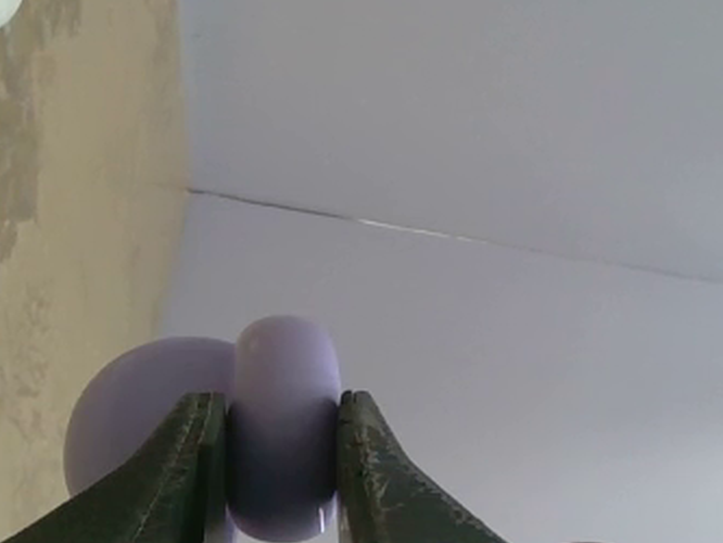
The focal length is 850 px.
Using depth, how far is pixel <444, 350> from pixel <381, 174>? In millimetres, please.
It comes to 204 millimetres.

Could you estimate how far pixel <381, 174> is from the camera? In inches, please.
Maybe 34.3 inches.

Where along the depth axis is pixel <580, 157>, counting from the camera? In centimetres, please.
The camera is 80.5 centimetres from pixel <580, 157>.

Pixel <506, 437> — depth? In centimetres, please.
About 89.5 centimetres.

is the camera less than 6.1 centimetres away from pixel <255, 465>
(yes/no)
No.

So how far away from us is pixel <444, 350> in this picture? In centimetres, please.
Roughly 92.1 centimetres.

